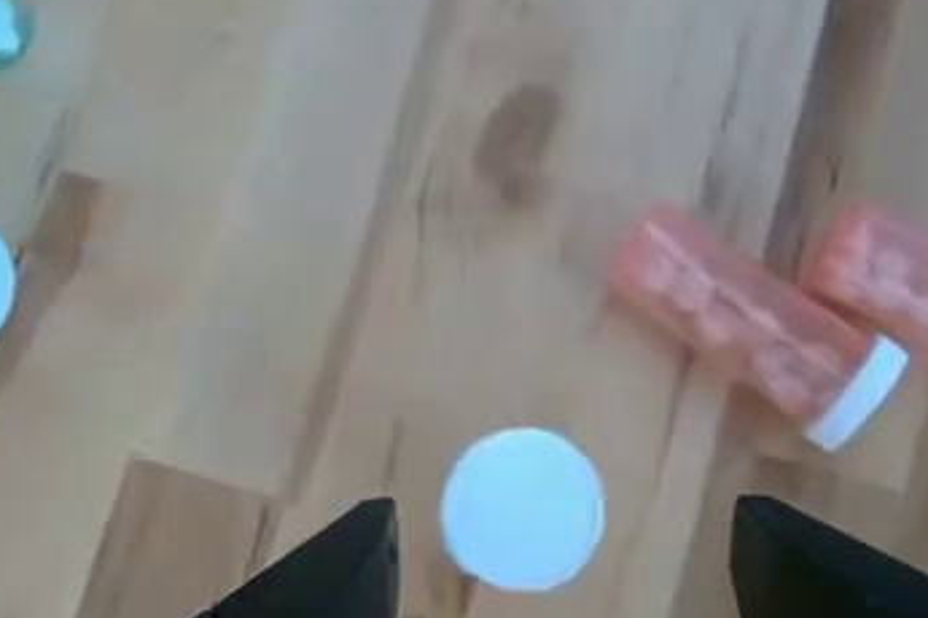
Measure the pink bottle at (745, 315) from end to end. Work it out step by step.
Actual span ≈ 6.7 cm
Endpoints: (632, 234), (875, 408)
Span in the image = √((875 - 632)² + (408 - 234)²) = 299 px
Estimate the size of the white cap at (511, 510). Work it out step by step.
Actual span ≈ 2.6 cm
Endpoints: (442, 510), (603, 510)
Span in the image = 603 - 442 = 161 px
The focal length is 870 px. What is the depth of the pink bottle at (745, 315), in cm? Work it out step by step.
Distance = focal length × actual span / span in the image = 870 × 6.7 / 299 = 19.5 cm
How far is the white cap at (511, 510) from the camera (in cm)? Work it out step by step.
Distance = focal length × actual span / span in the image = 870 × 2.6 / 161 = 14.0 cm
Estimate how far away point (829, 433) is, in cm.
18.4
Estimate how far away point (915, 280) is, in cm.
19.7
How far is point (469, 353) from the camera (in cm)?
20.8
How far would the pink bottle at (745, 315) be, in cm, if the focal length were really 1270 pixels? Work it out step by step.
Distance = focal length × actual span / span in the image = 1270 × 6.7 / 299 = 28.5 cm
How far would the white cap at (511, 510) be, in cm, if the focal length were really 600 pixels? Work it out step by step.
Distance = focal length × actual span / span in the image = 600 × 2.6 / 161 = 9.7 cm
